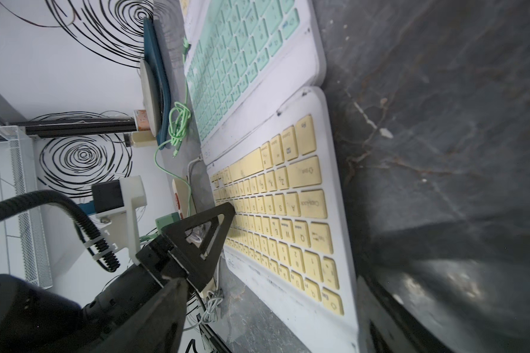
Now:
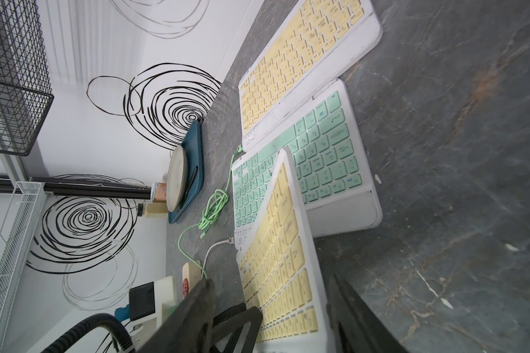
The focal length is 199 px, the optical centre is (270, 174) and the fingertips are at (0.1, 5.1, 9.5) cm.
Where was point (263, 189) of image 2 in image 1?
[211, 87]
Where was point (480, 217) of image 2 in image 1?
out of view
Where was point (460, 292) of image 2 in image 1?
[404, 109]
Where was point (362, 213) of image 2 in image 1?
[302, 66]
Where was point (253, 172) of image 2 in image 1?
[200, 68]
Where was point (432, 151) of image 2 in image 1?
out of view
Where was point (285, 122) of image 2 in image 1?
out of view
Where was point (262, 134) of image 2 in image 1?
[197, 7]
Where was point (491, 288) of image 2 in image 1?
[447, 84]
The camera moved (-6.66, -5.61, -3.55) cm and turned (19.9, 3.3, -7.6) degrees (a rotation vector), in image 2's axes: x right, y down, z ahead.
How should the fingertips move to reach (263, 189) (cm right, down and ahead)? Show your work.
In image 1: (211, 87)
Lens distortion: small
Corrected for the turn = (211, 87) rotated by (-19.9, -3.3, 7.6) degrees = (211, 153)
Shift in x = 211 − 263 = -52 px
Pixels from centre = 211 − 270 = -59 px
Depth = (focal length × move right − pixels from centre × move ahead) / shift = (199 × (-6.66) − (-59) × (-3.55)) / (-52) = (-1325.34 − 209.45) / (-52) = -1534.79 / (-52) = 29.5 cm
Right of the camera ≈ -1.1 cm
Down from the camera ≈ 2.0 cm
Offset = (right, down, depth) − fingertips = (-1.1, 2.0, 29.5) − (0.1, 5.1, 9.5) = (-1.2, -3.1, 20.0) cm
If I closed now, would that point be between the fingertips? no
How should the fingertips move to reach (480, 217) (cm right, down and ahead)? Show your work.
In image 1: out of view, so can't triangulate
Depth ≈ 12.1 cm
Right of the camera ≈ 12.8 cm
Down from the camera ≈ 2.4 cm
Offset = (right, down, depth) − fingertips = (12.8, 2.4, 12.1) − (0.1, 5.1, 9.5) = (12.7, -2.7, 2.6) cm
If I closed now, would that point be between the fingertips? no
